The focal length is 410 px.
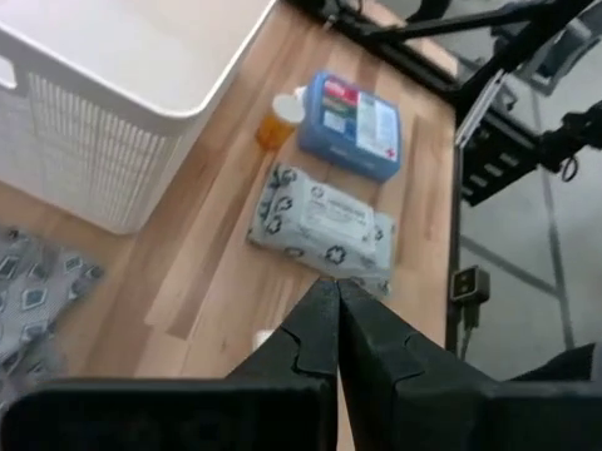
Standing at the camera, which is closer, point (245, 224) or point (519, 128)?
point (245, 224)

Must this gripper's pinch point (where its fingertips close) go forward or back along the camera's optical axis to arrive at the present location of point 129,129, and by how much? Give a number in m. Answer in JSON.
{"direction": "forward", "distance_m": 0.142}

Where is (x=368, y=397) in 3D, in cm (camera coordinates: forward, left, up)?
(7.2, -1.2, -3.1)

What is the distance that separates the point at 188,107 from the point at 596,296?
8.546ft

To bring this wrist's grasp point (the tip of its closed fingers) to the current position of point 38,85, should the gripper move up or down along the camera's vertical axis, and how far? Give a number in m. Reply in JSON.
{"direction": "up", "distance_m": 0.103}

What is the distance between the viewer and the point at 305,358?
6.4 centimetres

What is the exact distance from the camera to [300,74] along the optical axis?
65.2cm

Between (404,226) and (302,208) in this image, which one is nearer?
(302,208)

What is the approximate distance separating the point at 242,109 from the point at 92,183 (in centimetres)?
27.9

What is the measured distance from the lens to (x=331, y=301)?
0.295 ft

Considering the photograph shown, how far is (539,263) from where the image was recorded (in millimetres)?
2170

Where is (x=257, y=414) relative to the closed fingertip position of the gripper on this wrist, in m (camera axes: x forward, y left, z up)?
(-0.074, 0.014, 0.003)

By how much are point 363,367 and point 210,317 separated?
360mm

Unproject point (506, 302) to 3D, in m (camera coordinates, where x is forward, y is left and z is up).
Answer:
(1.909, -0.972, -0.366)

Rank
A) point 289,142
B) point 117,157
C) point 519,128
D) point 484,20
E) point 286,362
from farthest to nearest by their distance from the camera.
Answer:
point 519,128, point 484,20, point 289,142, point 117,157, point 286,362

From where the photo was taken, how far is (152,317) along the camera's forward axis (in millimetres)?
388

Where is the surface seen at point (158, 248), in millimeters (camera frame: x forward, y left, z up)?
(422, 148, -24)

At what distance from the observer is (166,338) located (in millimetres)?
386

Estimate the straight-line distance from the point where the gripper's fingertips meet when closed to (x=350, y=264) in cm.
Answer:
36.7

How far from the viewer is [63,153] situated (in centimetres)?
29.9

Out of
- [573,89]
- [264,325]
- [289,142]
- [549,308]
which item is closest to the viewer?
[264,325]

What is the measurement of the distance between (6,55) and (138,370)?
264 millimetres

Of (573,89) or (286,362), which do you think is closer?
(286,362)

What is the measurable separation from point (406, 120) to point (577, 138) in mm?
376

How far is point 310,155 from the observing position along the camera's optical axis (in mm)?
580

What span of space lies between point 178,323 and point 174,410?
15.17 inches

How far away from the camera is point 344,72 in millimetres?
708
